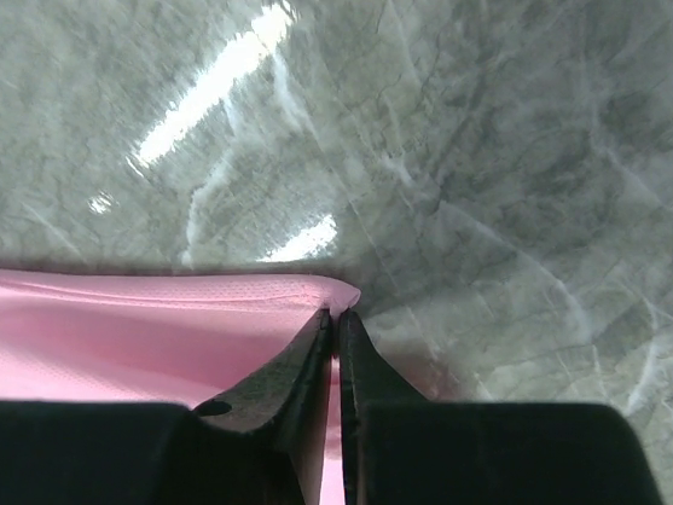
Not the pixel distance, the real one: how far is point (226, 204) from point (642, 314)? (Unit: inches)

4.9 in

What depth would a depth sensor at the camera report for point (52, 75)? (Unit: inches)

5.0 in

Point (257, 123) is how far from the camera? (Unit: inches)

4.8 in

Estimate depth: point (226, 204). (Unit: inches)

5.5 in

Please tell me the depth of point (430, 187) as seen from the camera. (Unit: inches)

4.8 in

